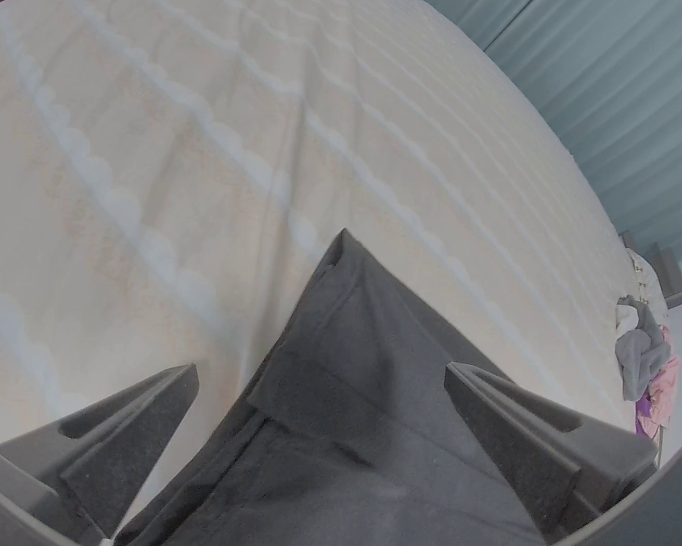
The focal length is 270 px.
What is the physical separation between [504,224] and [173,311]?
0.325 metres

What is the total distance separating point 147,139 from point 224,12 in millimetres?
211

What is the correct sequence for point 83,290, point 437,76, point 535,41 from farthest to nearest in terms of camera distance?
1. point 535,41
2. point 437,76
3. point 83,290

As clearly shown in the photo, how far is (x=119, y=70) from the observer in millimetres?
121

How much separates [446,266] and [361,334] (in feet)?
0.333

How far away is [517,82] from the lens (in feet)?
3.236

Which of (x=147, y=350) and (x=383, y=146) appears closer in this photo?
(x=147, y=350)

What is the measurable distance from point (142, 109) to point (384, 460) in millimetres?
252

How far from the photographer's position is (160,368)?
102mm

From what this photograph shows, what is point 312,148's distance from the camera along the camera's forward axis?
0.585ft

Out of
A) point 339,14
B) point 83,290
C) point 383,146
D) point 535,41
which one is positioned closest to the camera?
point 83,290

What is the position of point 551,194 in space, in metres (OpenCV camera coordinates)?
(0.414, -0.141, 0.439)

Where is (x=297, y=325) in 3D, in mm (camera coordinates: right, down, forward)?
(-22, 27, 137)

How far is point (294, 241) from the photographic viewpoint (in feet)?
0.495

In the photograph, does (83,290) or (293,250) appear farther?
(293,250)

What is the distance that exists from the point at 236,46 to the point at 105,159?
16.4 cm

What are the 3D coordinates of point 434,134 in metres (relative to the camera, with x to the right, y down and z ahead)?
(0.108, -0.152, 0.272)

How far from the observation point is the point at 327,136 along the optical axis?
0.189 metres

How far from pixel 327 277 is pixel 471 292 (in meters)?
0.131

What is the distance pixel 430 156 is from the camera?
0.823 ft

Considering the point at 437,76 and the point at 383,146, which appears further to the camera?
the point at 437,76

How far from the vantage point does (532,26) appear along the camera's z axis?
2.515ft

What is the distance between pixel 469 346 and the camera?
19.1 centimetres
